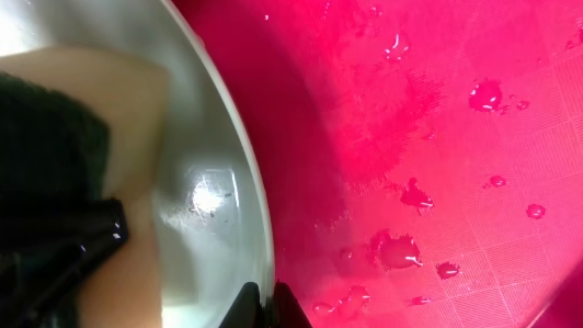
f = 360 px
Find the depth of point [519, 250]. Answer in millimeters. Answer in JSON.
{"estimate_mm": 93}
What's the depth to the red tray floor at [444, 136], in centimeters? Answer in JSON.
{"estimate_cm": 8.6}
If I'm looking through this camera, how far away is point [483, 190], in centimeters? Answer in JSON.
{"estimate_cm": 8.9}
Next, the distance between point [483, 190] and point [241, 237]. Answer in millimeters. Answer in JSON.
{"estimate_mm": 66}
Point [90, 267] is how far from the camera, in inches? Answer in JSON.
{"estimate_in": 3.7}
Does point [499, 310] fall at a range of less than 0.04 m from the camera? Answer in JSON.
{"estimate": false}
